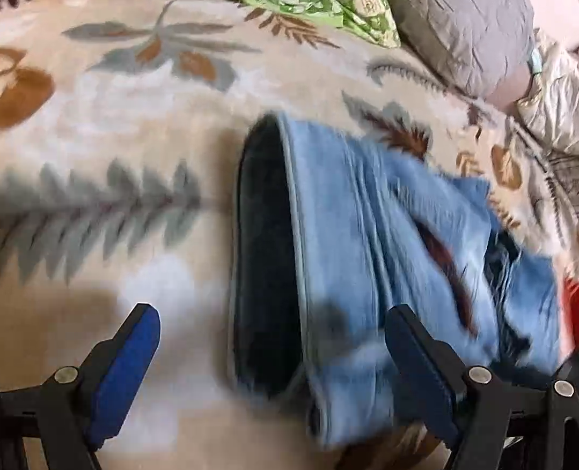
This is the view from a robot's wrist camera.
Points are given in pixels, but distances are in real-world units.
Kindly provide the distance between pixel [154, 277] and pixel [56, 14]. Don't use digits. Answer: twenty-six centimetres
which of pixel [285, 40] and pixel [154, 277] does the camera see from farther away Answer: pixel [285, 40]
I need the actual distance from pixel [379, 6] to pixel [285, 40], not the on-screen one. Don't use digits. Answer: twenty-four centimetres
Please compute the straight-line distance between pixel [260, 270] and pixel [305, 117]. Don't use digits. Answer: sixteen centimetres
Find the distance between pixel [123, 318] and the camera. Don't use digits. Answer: fourteen centimetres
